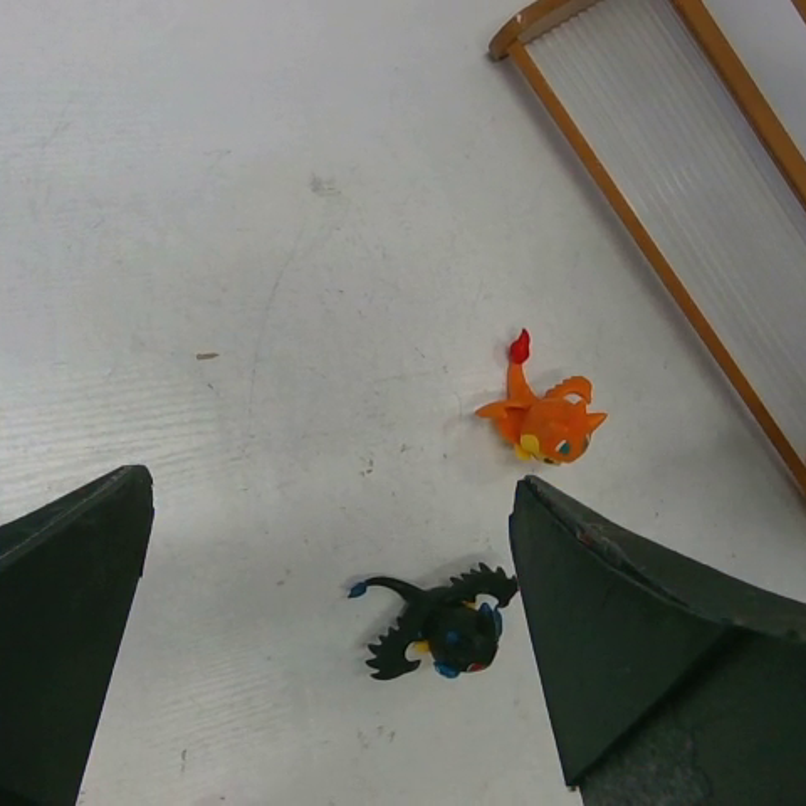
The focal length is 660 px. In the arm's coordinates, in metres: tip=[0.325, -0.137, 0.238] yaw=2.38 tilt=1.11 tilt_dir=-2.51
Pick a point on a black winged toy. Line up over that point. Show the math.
Black winged toy: pixel (442, 622)
Spot straight below the gripper: (212, 516)
Offset right in the picture ≈ 0.118 m
Offset up in the picture ≈ -0.054 m
Picture right, in the arm's axes = (cos(yaw), sin(yaw)) = (cos(2.38), sin(2.38)) = (-0.724, 0.690)
Picture up, in the arm's axes = (-sin(yaw), cos(yaw)) = (-0.690, -0.724)
Move = offset right × picture right + offset up × picture up = 0.118 × (-0.724, 0.690) + (-0.054) × (-0.690, -0.724) = (-0.048, 0.121) m
Goal = tip + move = (0.325, -0.137) + (-0.048, 0.121) = (0.277, -0.016) m
Distance to move = √((-0.048)² + 0.121²) = 0.130 m
Lined up before the move (within 0.02 m)? 0.130 ≥ 0.02, so no
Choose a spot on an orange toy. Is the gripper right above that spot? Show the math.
Orange toy: pixel (549, 429)
Spot straight below the gripper: (212, 516)
Offset right in the picture ≈ 0.177 m
Offset up in the picture ≈ 0.050 m
Picture right, in the arm's axes = (cos(yaw), sin(yaw)) = (cos(2.38), sin(2.38)) = (-0.724, 0.690)
Picture up, in the arm's axes = (-sin(yaw), cos(yaw)) = (-0.690, -0.724)
Move = offset right × picture right + offset up × picture up = 0.177 × (-0.724, 0.690) + 0.050 × (-0.690, -0.724) = (-0.163, 0.086) m
Goal = tip + move = (0.325, -0.137) + (-0.163, 0.086) = (0.162, -0.051) m
Distance to move = √((-0.163)² + 0.086²) = 0.184 m
Lined up (within 0.02 m)? 0.184 ≥ 0.02, so no
